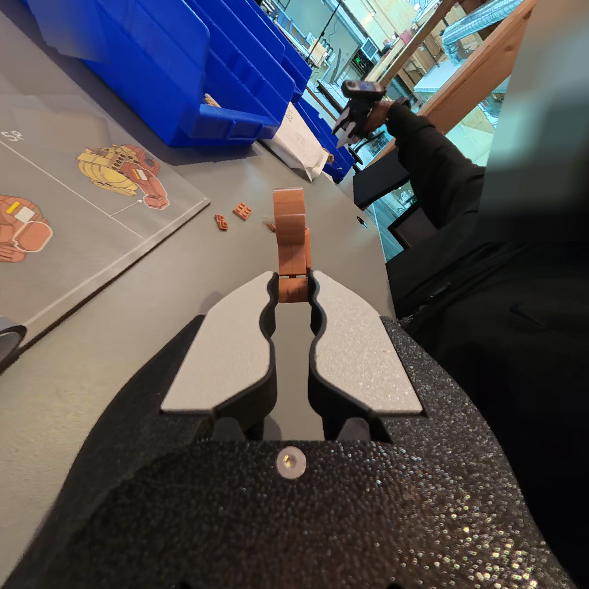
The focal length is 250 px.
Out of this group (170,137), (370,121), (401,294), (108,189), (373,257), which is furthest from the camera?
(370,121)

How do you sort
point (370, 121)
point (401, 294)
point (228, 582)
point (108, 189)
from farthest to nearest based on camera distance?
point (370, 121) > point (401, 294) > point (108, 189) > point (228, 582)

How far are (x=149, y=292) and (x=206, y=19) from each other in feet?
1.39

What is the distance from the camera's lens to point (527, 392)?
0.22 meters

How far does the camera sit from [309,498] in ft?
0.15

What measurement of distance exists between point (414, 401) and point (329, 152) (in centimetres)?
102.4

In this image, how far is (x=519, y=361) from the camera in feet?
0.76

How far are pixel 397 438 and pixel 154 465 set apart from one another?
0.05m

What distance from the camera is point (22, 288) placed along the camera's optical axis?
0.11 meters

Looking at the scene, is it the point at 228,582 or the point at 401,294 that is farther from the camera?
the point at 401,294

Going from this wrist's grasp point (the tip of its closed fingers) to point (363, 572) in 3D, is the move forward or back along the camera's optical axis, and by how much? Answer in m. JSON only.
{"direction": "back", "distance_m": 0.106}

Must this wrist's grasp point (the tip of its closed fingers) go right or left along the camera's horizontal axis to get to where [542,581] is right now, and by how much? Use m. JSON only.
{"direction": "right", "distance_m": 0.040}

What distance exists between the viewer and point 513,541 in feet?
0.14

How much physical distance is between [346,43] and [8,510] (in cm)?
688.0

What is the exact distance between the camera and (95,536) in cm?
4.0

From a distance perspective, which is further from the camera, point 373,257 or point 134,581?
point 373,257

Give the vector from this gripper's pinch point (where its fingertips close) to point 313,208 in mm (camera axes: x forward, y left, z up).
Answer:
(277, -32, 136)

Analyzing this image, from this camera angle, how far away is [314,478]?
4.7 centimetres

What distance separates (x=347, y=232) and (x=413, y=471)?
45.3 centimetres

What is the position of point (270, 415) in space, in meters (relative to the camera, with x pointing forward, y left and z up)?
(0.161, 0.016, -0.079)

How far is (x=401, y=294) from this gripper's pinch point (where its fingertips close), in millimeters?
329

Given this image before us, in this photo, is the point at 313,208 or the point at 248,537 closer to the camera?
the point at 248,537

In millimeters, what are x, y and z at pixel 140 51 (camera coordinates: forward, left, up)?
(207, 129, 204)

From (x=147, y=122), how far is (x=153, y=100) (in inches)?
0.92

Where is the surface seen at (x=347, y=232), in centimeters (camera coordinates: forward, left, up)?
(46.7, -10.1, 11.8)

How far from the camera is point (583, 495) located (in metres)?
0.17

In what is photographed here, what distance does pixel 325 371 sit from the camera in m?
0.07
